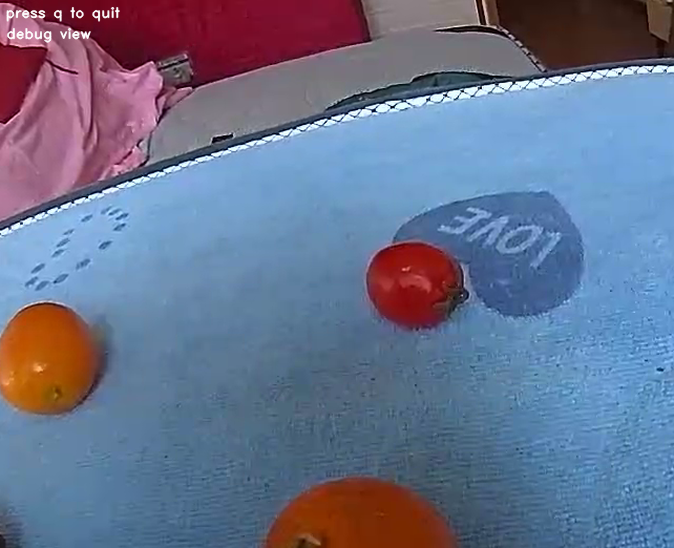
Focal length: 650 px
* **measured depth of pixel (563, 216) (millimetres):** 217
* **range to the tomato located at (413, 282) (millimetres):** 178
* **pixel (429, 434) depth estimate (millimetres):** 154
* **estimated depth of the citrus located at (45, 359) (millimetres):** 189
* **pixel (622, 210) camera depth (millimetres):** 211
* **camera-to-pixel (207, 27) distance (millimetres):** 2762
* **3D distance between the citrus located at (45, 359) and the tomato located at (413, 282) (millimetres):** 115
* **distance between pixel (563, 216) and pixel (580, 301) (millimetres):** 51
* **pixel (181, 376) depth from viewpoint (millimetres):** 200
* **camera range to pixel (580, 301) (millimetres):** 176
